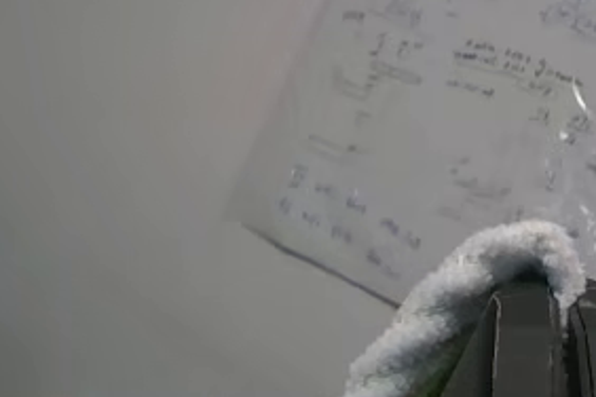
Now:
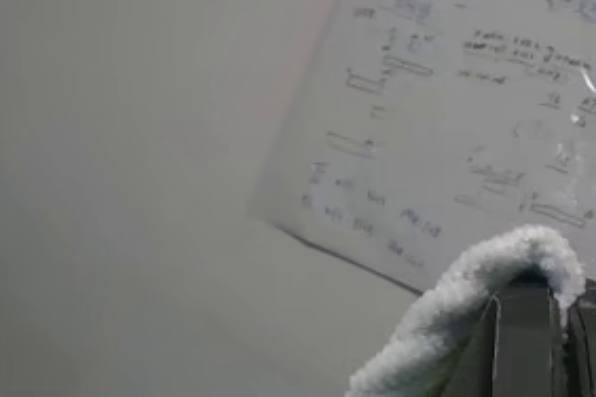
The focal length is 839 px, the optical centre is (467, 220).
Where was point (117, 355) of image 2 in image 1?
[78, 355]
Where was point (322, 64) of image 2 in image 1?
[307, 66]
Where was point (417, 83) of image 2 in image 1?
[404, 90]
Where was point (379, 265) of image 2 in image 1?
[356, 274]
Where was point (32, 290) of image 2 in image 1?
out of view
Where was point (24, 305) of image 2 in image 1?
out of view
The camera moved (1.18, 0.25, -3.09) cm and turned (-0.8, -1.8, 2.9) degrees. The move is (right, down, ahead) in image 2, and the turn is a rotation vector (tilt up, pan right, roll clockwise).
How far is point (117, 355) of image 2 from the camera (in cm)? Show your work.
Same point in image 1: (78, 355)
Lens distortion: small
Corrected for the turn = (78, 355) rotated by (0.8, 1.8, -2.9) degrees = (117, 360)
Shift in y = 360 - 355 = 5 px, too small to triangulate
Depth ≈ 148.6 cm
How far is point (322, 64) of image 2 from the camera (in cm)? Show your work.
Same point in image 1: (307, 66)
Lens distortion: small
Corrected for the turn = (307, 66) rotated by (0.8, 1.8, -2.9) degrees = (326, 62)
Shift in x = 326 - 322 = 4 px, too small to triangulate
Depth ≈ 144.1 cm
